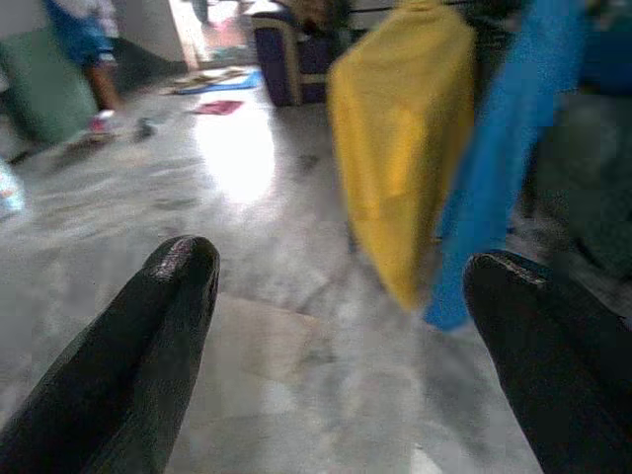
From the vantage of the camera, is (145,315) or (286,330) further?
(286,330)

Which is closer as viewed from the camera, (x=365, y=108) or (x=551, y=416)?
(x=551, y=416)

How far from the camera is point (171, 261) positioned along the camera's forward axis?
82 mm

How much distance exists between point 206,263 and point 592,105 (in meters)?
1.157

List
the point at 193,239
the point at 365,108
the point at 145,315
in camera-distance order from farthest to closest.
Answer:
the point at 365,108, the point at 193,239, the point at 145,315

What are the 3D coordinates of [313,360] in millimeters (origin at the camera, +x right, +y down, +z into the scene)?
(-24, 291, 940)

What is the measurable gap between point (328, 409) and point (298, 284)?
37.5 centimetres

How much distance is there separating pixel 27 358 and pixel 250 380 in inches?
22.77

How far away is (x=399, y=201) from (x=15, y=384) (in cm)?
98.4

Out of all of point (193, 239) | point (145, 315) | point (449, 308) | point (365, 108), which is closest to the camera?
point (145, 315)

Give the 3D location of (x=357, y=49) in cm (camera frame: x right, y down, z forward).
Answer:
(3.9, -21.2, 45.7)

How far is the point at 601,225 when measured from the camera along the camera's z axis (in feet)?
3.297

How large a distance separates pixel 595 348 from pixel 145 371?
0.233ft

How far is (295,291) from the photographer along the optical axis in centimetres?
111.6

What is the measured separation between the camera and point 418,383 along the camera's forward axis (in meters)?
0.879

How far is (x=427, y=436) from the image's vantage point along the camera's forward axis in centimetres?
79.5

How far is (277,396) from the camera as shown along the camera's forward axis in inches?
34.57

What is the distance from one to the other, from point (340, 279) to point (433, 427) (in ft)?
1.486

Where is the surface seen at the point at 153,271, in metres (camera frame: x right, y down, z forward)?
(-0.034, 0.007, 0.079)

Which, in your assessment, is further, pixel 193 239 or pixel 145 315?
pixel 193 239

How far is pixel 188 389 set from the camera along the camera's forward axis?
0.083m

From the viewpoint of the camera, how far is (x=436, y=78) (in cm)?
59.7

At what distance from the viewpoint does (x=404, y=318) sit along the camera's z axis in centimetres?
101.7
